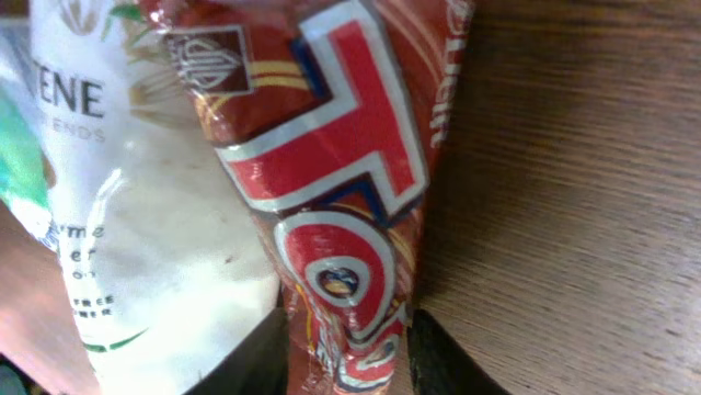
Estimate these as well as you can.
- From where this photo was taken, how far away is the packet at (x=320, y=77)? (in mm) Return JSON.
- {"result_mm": 47}
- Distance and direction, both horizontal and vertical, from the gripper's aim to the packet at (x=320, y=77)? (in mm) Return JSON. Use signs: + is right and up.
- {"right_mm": -3, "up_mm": 66}
